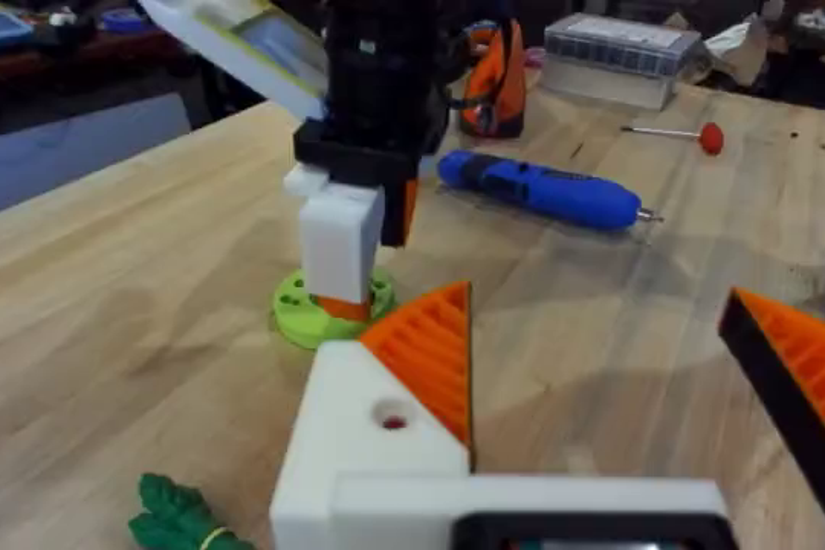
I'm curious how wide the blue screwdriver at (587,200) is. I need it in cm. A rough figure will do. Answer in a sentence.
A grasp on the blue screwdriver at (587,200) requires a jaw opening of about 4 cm.
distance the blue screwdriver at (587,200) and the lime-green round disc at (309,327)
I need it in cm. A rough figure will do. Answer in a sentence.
In the real scene, the blue screwdriver at (587,200) and the lime-green round disc at (309,327) are separated by 28 cm, point to point.
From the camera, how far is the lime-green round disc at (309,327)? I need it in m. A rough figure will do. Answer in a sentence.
The depth of the lime-green round disc at (309,327) is 0.39 m.
